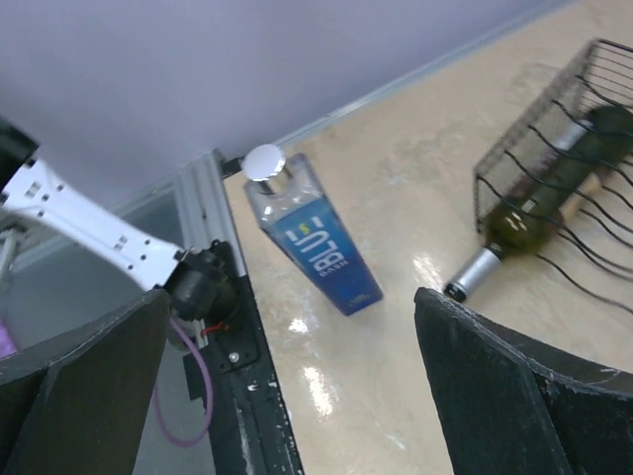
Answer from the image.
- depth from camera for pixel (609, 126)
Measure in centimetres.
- The depth is 50.2 centimetres.
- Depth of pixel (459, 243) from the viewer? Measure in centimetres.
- The depth is 57.6 centimetres.
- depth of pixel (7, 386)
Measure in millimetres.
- I'd estimate 66 millimetres.
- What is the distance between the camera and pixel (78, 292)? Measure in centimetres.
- I'd estimate 74.1 centimetres.
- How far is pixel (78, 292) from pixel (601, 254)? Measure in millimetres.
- It comes to 795 millimetres.
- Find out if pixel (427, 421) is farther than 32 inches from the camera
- no
